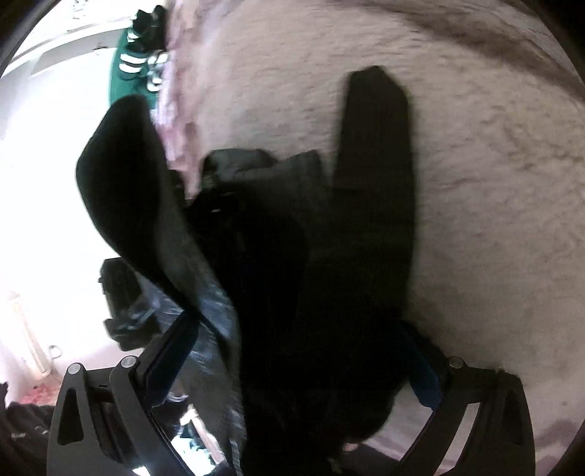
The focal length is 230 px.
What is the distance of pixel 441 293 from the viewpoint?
0.075 m

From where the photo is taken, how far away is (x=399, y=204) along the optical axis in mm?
78

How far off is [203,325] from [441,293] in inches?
4.31

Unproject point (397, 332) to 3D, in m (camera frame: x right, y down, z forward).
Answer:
(0.049, 0.034, 0.087)

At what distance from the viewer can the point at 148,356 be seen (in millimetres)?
70

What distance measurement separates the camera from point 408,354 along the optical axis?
7.8 cm

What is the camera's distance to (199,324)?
0.102 m

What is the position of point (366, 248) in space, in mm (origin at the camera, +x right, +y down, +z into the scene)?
(32, -3, 88)

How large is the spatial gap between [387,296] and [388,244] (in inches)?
0.91

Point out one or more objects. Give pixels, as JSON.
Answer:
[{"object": "blanket", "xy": [493, 182]}]

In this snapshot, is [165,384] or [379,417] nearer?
[165,384]

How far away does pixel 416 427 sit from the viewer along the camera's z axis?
8.7cm

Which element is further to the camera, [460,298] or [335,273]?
[335,273]

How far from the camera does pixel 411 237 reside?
0.260ft

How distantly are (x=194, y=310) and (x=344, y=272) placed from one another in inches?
2.91

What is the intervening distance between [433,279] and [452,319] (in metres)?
0.020

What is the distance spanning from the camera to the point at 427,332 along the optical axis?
8.3 centimetres
